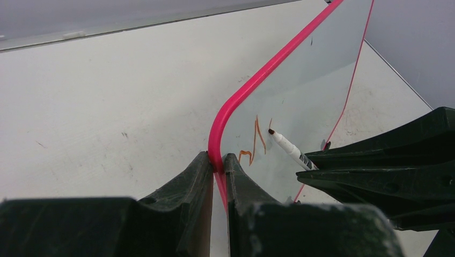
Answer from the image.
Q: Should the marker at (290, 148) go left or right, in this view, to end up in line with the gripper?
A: left
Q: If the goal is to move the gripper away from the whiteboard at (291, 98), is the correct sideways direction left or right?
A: left
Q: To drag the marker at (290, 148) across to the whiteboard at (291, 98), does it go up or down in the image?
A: up
